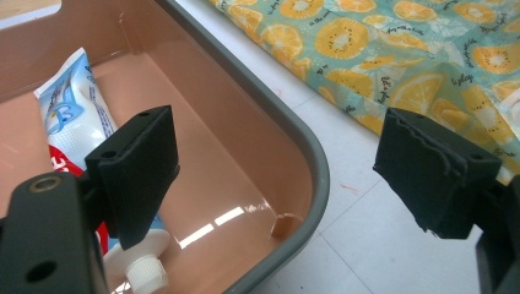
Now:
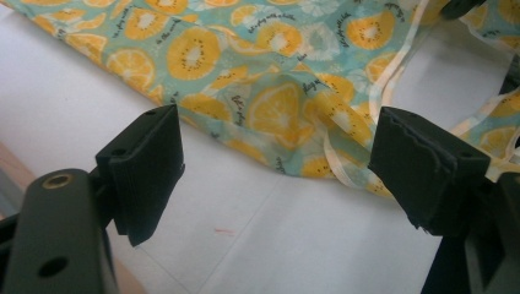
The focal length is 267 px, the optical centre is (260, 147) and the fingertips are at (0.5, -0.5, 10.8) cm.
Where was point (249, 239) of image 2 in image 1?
[372, 200]
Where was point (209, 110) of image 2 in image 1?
[355, 85]
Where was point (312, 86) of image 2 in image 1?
[468, 78]
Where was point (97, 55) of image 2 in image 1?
[254, 25]
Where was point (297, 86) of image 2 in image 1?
[452, 76]
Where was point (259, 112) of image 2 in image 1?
[407, 93]
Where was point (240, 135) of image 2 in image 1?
[378, 112]
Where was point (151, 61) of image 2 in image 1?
[301, 38]
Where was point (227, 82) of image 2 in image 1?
[375, 65]
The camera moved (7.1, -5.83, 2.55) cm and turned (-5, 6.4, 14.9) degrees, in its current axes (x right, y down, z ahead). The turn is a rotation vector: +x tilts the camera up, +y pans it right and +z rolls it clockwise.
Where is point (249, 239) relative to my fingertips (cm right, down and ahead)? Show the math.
In image 1: (372, 200)
Lens distortion: small
Without the rotation = (372, 200) rotated by (5, -6.4, -14.9) degrees = (344, 150)
Parallax in x = 344 − 249 = 95 px
Pixels from centre = 344 − 260 = 84 px
Depth = (focal length × move right − pixels from centre × move ahead) / parallax = (267 × 7.1 − 84 × 2.55) / 95 = (1895.7 − 214.2) / 95 = 1681.5 / 95 = 17.7 cm
Right of the camera = (x − centre x) × depth / focal length = (249 − 260) × 17.7 / 267 = -0.7 cm
Down from the camera = (y − centre y) × depth / focal length = (239 − 147) × 17.7 / 267 = 6.1 cm
From the fingertips = (right, down, depth) − fingertips = (-0.7, 6.1, 17.7) − (0.5, -0.5, 10.8) = (-1.2, 6.6, 6.9) cm
Would the fingertips close on that exact spot? no
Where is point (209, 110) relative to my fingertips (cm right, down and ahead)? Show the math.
In image 1: (355, 85)
Lens distortion: small
Without the rotation = (355, 85) rotated by (5, -6.4, -14.9) degrees = (303, 44)
Parallax in x = 303 − 209 = 94 px
Pixels from centre = 303 − 260 = 43 px
Depth = (focal length × move right − pixels from centre × move ahead) / parallax = (267 × 7.1 − 43 × 2.55) / 94 = (1895.7 − 109.65) / 94 = 1786.05 / 94 = 19.0 cm
Right of the camera = (x − centre x) × depth / focal length = (209 − 260) × 19.0 / 267 = -3.6 cm
Down from the camera = (y − centre y) × depth / focal length = (110 − 147) × 19.0 / 267 = -2.6 cm
From the fingertips = (right, down, depth) − fingertips = (-3.6, -2.6, 19.0) − (0.5, -0.5, 10.8) = (-4.1, -2.1, 8.2) cm
Would the fingertips close on that exact spot? no
